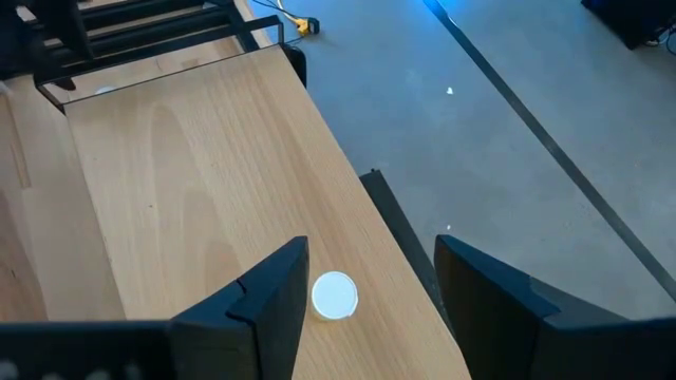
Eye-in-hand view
Operator: Distance and direction, both horizontal and vertical, from the gripper's aim to the white cap at (334, 288) in centimetres? Format: JSON Count right and up as positive.
Robot: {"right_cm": -1.7, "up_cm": -6.5}
Operator: The white cap at (334, 288): how far in front of the fingers, along the direction the hand points in centimetres? Format: JSON
Robot: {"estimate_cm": 6.6}
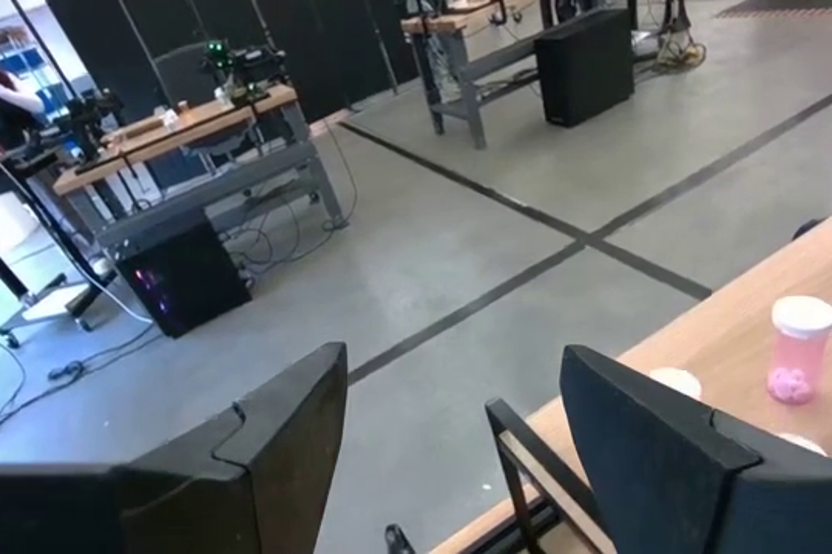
Operator: The white cap at (804, 315): how far in front of the fingers, along the direction the hand points in centimetres? Format: JSON
Robot: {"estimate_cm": 14.3}
